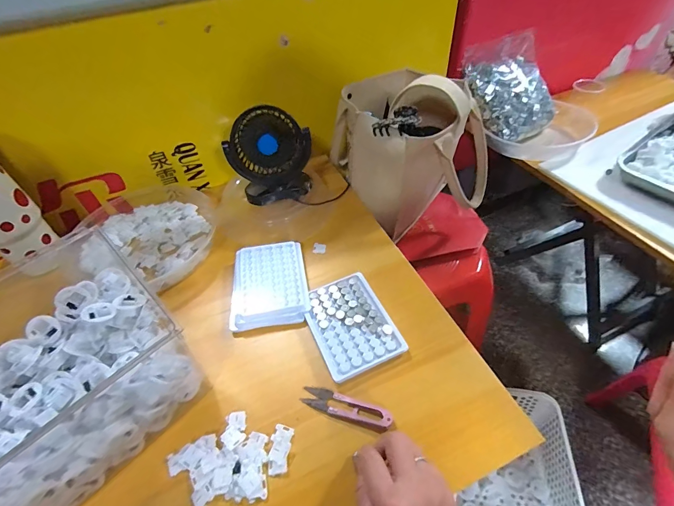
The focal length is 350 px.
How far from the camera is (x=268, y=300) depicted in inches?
18.21

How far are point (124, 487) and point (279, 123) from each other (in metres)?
0.48

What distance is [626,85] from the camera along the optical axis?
956 millimetres

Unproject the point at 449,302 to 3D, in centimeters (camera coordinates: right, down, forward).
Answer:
(19.8, 8.7, 61.0)

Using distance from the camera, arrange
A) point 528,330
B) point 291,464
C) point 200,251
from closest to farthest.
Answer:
1. point 291,464
2. point 200,251
3. point 528,330

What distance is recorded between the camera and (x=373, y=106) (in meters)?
0.65

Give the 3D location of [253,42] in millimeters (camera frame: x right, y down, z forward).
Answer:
(-164, -410, 679)

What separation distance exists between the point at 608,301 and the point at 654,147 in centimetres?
59.2

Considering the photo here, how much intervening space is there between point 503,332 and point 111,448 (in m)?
1.00

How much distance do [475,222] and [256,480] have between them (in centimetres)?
55.0

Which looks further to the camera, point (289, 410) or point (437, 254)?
point (437, 254)

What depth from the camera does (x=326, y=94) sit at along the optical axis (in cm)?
84.0

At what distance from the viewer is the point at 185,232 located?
57.7 centimetres

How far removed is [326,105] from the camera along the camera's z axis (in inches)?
33.69

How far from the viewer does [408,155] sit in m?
0.50

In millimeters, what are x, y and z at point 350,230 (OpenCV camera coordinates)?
(22, -37, 574)

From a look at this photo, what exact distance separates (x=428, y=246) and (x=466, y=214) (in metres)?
0.12

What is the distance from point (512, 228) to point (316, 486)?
124.5cm

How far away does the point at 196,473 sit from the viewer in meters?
0.35

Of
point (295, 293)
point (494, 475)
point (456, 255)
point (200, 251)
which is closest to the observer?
point (295, 293)

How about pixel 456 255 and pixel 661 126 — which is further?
pixel 661 126

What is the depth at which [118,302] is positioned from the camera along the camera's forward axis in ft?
1.29

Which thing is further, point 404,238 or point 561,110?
point 561,110
